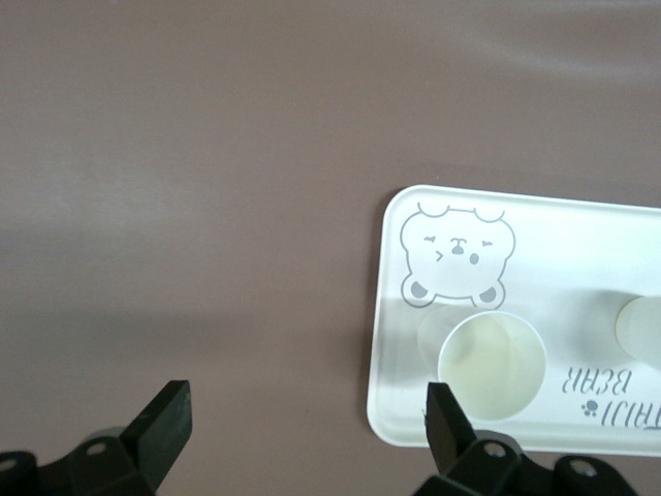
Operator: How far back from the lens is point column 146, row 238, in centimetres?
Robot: 32.7
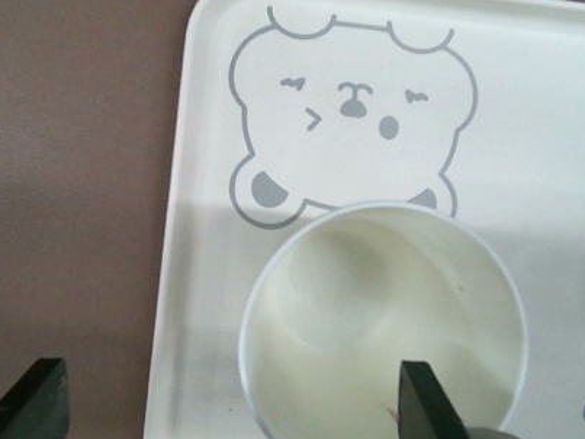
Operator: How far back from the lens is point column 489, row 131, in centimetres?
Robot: 23.7
